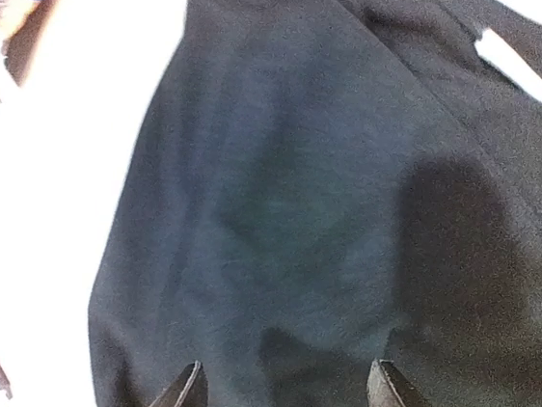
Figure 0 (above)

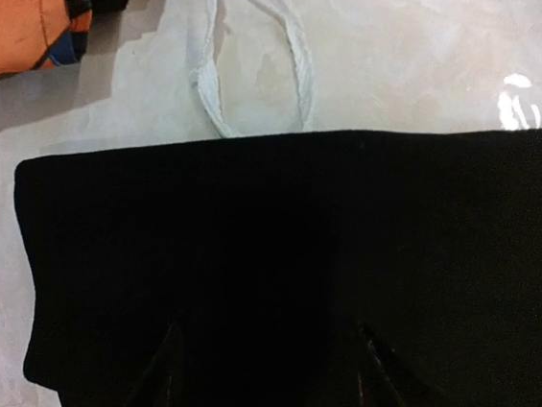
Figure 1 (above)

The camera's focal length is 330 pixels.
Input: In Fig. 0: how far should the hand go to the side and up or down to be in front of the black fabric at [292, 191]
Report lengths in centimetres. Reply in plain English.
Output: 0.3 centimetres to the right and 3.4 centimetres up to line up with the black fabric at [292, 191].
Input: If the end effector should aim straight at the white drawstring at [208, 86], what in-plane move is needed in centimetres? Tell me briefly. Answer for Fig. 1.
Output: Approximately 2.3 centimetres to the left and 6.4 centimetres up.
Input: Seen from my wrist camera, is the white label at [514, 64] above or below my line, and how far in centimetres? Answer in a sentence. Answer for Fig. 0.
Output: Offset is 9.8 centimetres up.
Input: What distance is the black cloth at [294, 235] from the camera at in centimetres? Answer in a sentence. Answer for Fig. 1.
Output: It's roughly 10.8 centimetres from the lens.
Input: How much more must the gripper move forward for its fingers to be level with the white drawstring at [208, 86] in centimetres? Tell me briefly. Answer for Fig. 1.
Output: Approx. 6.7 centimetres.
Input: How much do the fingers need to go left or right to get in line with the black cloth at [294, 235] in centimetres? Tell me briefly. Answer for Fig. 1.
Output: About 1.0 centimetres to the right.
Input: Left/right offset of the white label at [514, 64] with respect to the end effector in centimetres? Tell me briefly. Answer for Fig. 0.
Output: Something like 9.1 centimetres to the right.
